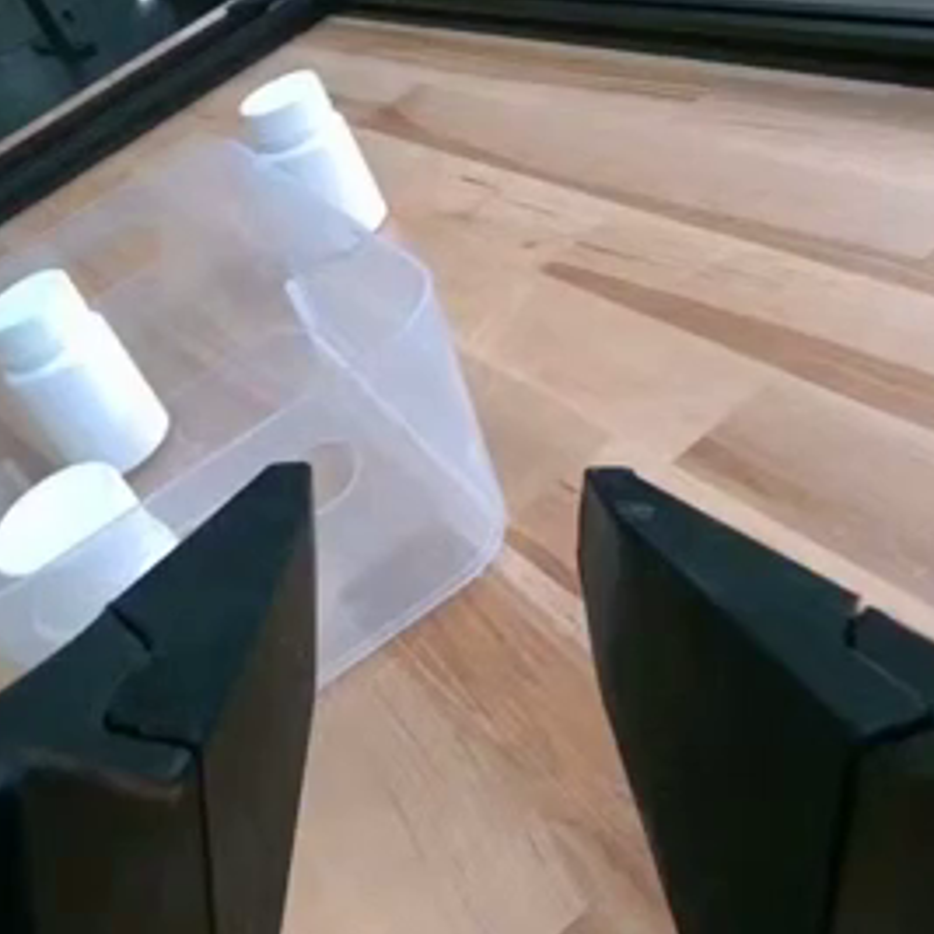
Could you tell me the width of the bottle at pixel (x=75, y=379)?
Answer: roughly 39 mm
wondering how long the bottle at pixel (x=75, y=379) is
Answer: 78 mm.
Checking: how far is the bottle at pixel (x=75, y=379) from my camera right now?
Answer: Approximately 385 mm.
